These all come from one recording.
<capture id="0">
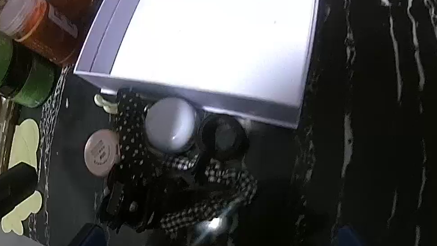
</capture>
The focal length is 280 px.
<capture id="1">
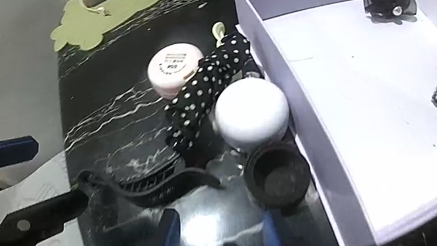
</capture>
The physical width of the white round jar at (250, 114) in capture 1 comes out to 0.048 m.
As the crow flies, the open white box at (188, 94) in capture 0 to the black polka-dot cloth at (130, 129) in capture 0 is 0.063 m.
